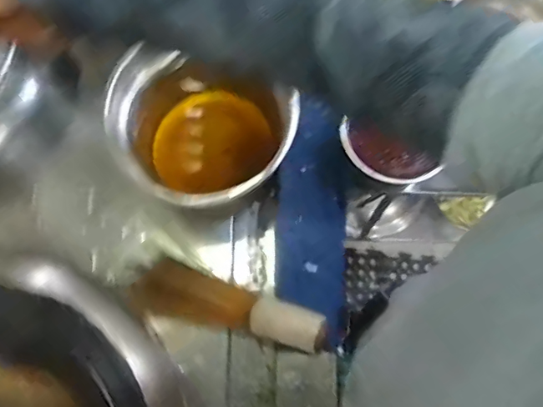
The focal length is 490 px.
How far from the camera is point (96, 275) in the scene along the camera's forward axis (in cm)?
72.6

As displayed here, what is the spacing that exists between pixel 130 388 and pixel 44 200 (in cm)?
33.0

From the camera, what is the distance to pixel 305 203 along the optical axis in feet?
2.375

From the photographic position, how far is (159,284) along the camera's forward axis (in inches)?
27.80

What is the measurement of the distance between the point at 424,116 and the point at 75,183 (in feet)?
2.208

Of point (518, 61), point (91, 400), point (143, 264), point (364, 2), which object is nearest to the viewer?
point (518, 61)

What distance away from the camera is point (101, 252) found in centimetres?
75.4

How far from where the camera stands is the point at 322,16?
0.305 m

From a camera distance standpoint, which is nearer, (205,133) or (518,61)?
(518,61)

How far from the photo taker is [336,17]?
30.3 centimetres

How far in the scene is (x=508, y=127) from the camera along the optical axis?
0.226m

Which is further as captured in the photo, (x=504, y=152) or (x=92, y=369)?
(x=92, y=369)

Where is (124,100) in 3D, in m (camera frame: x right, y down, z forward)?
(-0.185, -0.130, 0.621)

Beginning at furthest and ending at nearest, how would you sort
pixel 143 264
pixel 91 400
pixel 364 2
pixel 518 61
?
pixel 143 264 > pixel 91 400 > pixel 364 2 > pixel 518 61

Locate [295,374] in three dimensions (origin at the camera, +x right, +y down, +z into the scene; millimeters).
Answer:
(32, 230, 665)

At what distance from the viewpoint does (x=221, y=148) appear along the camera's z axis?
2.540 feet

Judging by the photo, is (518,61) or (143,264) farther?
(143,264)

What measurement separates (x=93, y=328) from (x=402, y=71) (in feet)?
1.768

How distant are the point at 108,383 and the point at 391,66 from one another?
535 millimetres

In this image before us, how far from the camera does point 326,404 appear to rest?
660 millimetres

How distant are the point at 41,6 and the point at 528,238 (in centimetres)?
34.6

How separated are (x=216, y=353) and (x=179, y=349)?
0.056 m

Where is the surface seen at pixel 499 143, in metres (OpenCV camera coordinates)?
(0.108, -0.028, 0.233)
